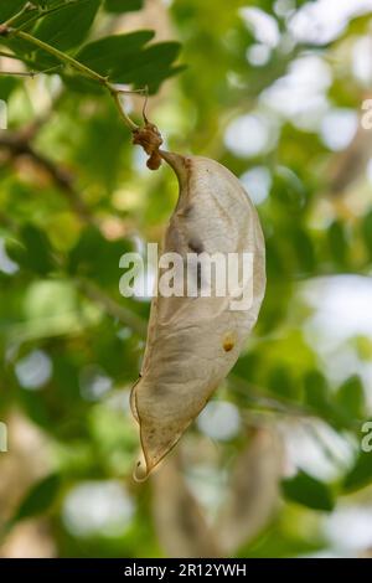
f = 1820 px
Who is nearer to the camera, the spot at <107, 280> or the dried seed pod at <196, 319>? Use a full sentence. Answer: Out of the spot at <107, 280> and the dried seed pod at <196, 319>, closest to the camera is the dried seed pod at <196, 319>.
Give me the range from the camera to the green leaf at <113, 51>. Answer in mm. Use a full sentence. Answer: From where the picture was taken, the green leaf at <113, 51> is about 409 millimetres away.
Which of the spot at <318, 269> and the thin twig at <75, 67> is at the front, depth-wise? Use a full sentence. Answer: Between the spot at <318, 269> and the thin twig at <75, 67>, the one more in the foreground is the thin twig at <75, 67>.
depth from camera for the spot at <263, 386>
Answer in mm. Use a full sentence. Answer: The range from the camera to the spot at <263, 386> is 554 millimetres.
